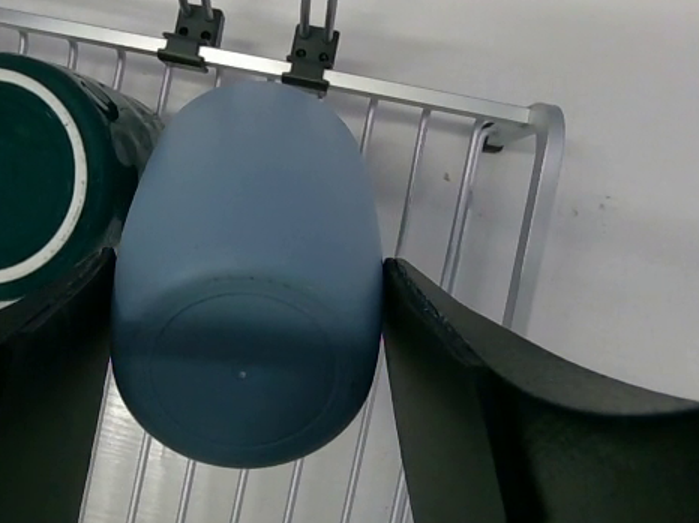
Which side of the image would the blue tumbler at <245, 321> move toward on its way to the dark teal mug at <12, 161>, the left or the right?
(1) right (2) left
2

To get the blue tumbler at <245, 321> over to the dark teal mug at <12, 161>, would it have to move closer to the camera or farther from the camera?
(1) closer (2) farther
2

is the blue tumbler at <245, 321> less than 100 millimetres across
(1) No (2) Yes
2

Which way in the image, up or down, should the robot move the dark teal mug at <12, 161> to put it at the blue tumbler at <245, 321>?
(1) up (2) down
2

